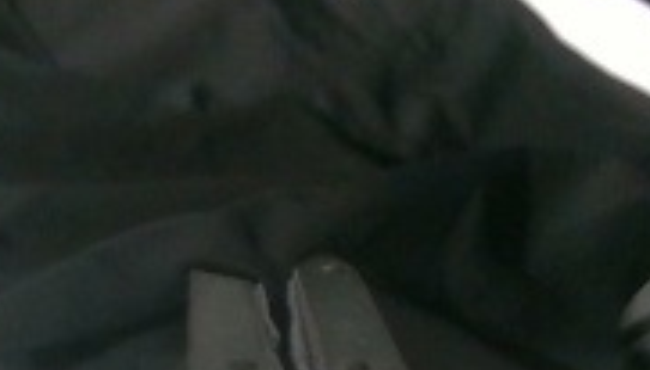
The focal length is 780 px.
What's the length of the vector from the surface at (263, 41) to the surface at (48, 246)?
Answer:
~5.6 in
Quick one: depth of the surface at (238, 109)?
Answer:
~11.2 in
Which is closer: the surface at (59, 120), the surface at (263, 41)?
Answer:
The surface at (59, 120)
In this image, which is closer: the surface at (48, 246) or the surface at (637, 332)?
Answer:
The surface at (637, 332)
Say which is more distant from the camera: the surface at (235, 159) or the surface at (310, 88).
Answer:
The surface at (310, 88)
Based on this photo, what's the distance between the surface at (238, 109) and the surface at (235, 159)?
Answer:
~1.0 in
What is the distance between the surface at (59, 120) and the surface at (637, 332), measured point to point?
Answer:
~6.6 in
